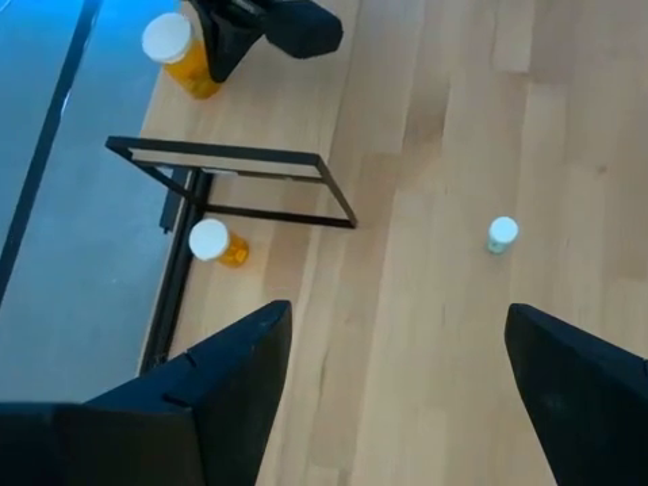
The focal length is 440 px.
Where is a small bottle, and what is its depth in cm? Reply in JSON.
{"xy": [172, 46], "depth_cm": 37.7}
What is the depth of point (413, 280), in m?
0.498
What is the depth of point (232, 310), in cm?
52.3
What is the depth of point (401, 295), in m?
0.496
